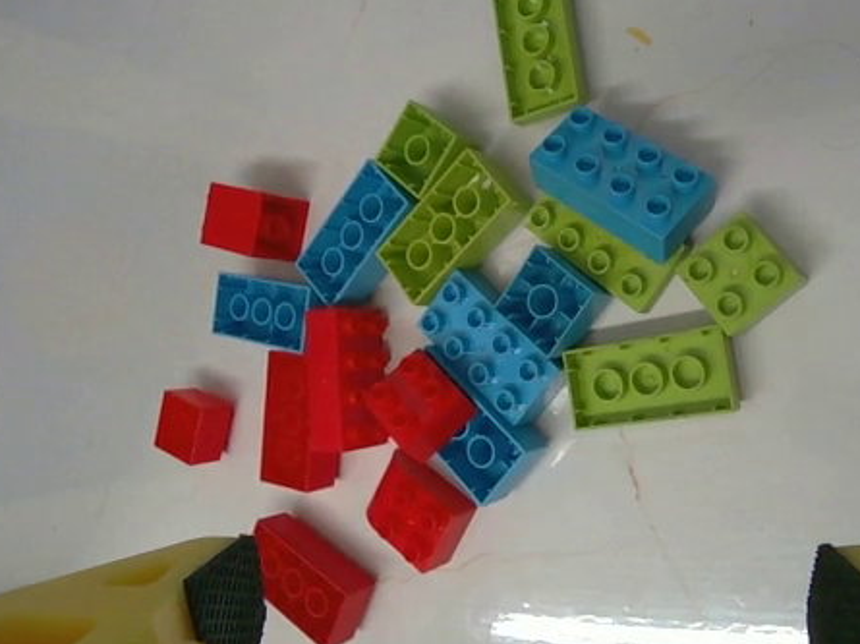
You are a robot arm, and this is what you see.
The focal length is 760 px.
Which of the lime green brick located at (743, 277) or the big blue brick located at (600, 169) would come nearer the other if slid leftward in the camera's view?
The lime green brick.
Knock the lime green brick located at (743, 277) into the big blue brick located at (600, 169): which way does the big blue brick located at (600, 169) go on camera, left or right?
Left.
If you slide a card upward over the picture from the bottom, which of the lime green brick located at (743, 277) or the green lego located at (677, 374) disappears later?
The lime green brick.
In photo terms, if a rope tied to the green lego located at (677, 374) is pulled leftwards, does the green lego located at (677, 374) move away from the centre or toward the centre?
Toward the centre.
To drag the green lego located at (677, 374) toward the centre of the photo, which way should it be pulled, right or left?
Left.
